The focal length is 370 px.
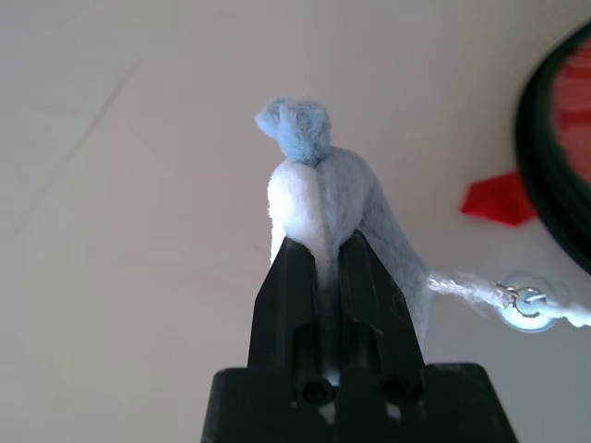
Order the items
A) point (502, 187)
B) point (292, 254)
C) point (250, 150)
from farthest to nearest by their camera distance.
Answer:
1. point (250, 150)
2. point (502, 187)
3. point (292, 254)

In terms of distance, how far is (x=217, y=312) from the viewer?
8.21 inches

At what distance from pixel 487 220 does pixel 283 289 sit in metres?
0.13

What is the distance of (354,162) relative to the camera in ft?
0.40

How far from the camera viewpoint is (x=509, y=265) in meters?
0.16

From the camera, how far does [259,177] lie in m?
0.24

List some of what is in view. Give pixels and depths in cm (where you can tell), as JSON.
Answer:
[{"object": "small metal ring", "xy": [526, 300]}, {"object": "small pale grey felt pouch", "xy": [329, 197], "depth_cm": 11.3}, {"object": "thin white cord", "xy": [461, 285]}]

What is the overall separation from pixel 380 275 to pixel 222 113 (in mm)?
229

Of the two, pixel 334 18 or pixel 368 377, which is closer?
pixel 368 377

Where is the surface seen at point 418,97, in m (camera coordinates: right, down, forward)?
(0.075, -0.076, 0.222)

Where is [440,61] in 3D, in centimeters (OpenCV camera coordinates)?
(9.1, -10.1, 22.8)

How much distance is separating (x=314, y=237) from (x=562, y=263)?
120mm

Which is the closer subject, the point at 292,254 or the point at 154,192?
the point at 292,254

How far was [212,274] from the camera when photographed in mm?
221

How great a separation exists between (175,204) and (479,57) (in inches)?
8.57

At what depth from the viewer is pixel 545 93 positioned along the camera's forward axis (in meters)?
0.19

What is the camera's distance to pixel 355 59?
25.6cm

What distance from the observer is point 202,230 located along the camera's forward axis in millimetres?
239
